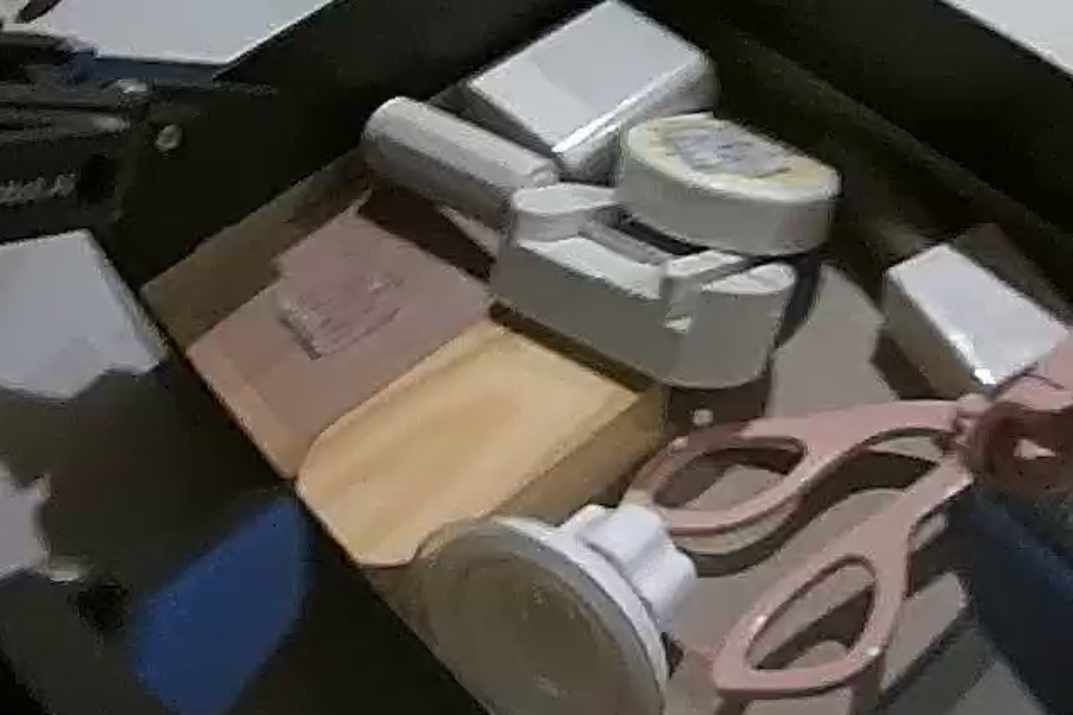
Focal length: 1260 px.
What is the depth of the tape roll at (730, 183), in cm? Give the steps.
Physical size ≈ 5.3 cm
Opposite edges: (613, 159), (833, 212)
Size in pixels = √((833 - 613)² + (212 - 159)²) = 226 px
Distance = focal length · physical size / size in pixels = 1260 · 5.3 / 226 = 29.5 cm
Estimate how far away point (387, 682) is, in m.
0.238
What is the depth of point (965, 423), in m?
0.254
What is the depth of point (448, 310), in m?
0.290
